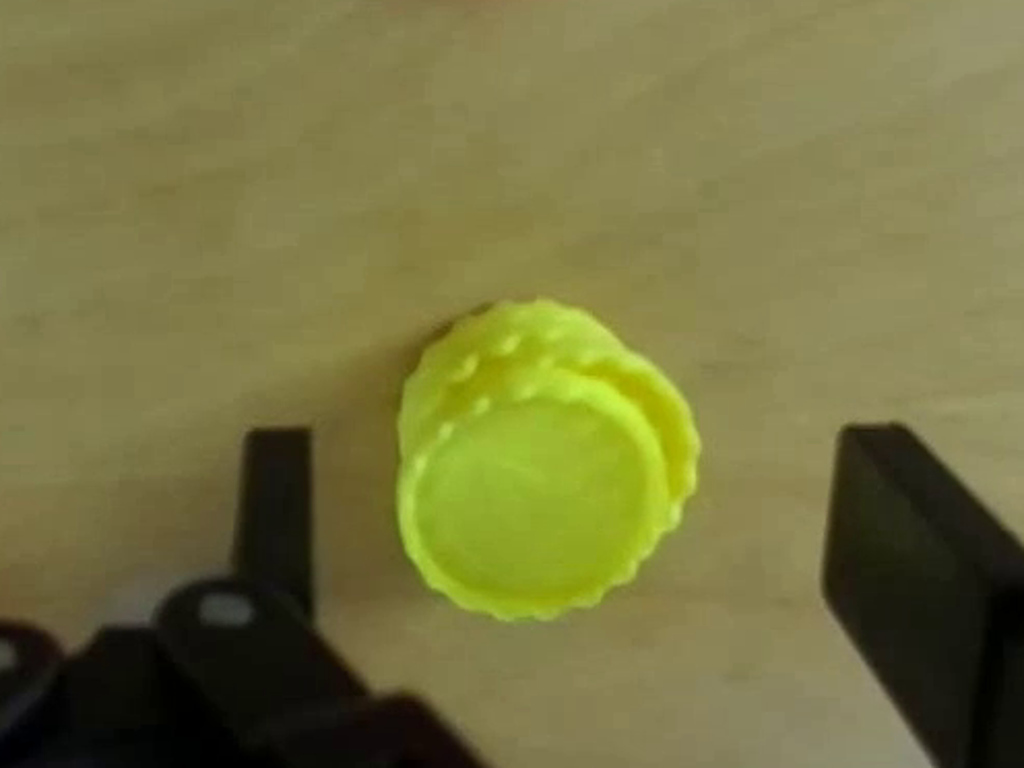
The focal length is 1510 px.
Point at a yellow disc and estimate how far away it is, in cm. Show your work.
Pixel: (533, 477)
Edge pixels: (412, 560), (654, 439)
Span in the image = sqrt((654 - 412)**2 + (560 - 439)**2) = 271 px
Real span ~ 3.2 cm
Distance = focal length * real span / span in the image = 1510 * 3.2 / 271 = 17.8 cm
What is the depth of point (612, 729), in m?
0.221
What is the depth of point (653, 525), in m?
0.182
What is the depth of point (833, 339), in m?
0.199
